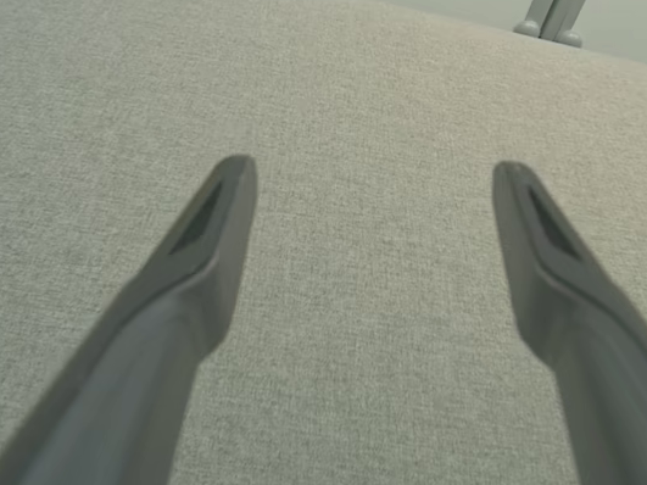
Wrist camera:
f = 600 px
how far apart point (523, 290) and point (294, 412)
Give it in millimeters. roughly 154 millimeters
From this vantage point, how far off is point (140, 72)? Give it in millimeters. roughly 336 millimeters
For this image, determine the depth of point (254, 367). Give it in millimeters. roughly 233 millimeters
